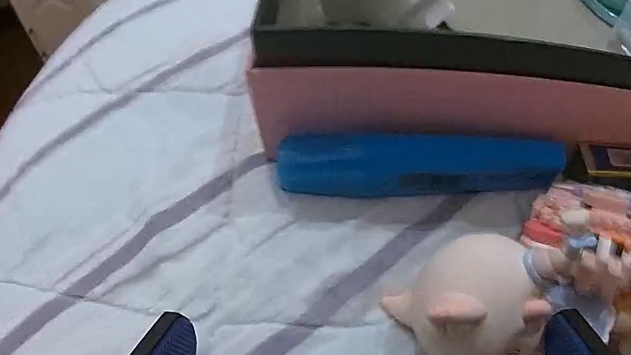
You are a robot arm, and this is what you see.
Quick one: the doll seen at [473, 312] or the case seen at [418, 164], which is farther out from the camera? the case
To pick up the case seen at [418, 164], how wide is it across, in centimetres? 2.2 centimetres
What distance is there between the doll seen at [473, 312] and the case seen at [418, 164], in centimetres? 5.8 centimetres
